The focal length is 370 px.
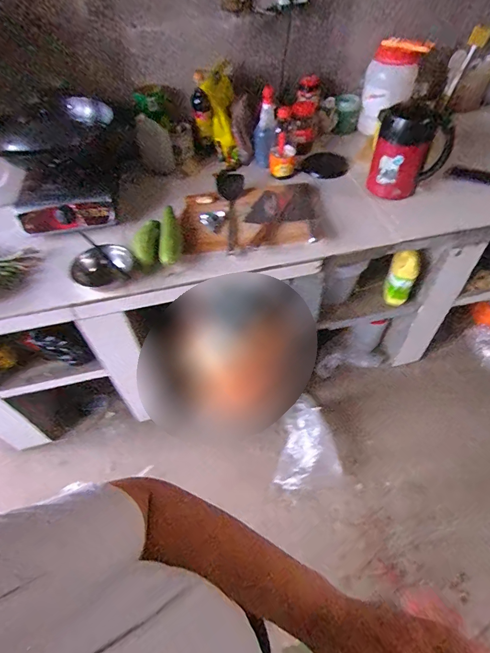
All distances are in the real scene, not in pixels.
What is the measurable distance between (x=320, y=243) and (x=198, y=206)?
0.390 meters

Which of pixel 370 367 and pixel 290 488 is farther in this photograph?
pixel 370 367

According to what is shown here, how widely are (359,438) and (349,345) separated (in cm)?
38.9

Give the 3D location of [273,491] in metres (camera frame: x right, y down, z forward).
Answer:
(0.109, 0.630, 1.396)

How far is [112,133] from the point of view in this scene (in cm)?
126.6

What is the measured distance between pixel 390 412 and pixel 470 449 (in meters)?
0.308

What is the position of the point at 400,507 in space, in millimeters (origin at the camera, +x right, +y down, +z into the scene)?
(566, 662, 1333)

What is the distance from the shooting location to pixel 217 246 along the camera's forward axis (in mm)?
1052

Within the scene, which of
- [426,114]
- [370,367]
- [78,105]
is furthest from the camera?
[370,367]

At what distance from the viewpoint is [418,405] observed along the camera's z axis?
150.3cm

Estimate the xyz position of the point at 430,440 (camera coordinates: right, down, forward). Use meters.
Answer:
(0.727, 0.450, 1.433)

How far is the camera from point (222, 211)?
111.7 centimetres

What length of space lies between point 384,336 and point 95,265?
1.159 meters

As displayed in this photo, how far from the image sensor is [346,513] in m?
1.292

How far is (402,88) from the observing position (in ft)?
4.391

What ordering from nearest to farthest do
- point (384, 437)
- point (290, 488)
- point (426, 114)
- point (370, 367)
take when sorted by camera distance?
point (426, 114), point (290, 488), point (384, 437), point (370, 367)

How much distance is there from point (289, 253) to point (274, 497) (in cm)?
92.7

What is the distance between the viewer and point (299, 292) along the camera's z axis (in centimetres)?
114.7

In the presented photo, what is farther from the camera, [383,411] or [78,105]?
[383,411]

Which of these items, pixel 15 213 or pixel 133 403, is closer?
pixel 15 213

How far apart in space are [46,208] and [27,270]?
0.671 feet

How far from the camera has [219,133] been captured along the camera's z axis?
1.300m

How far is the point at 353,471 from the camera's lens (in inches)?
54.74
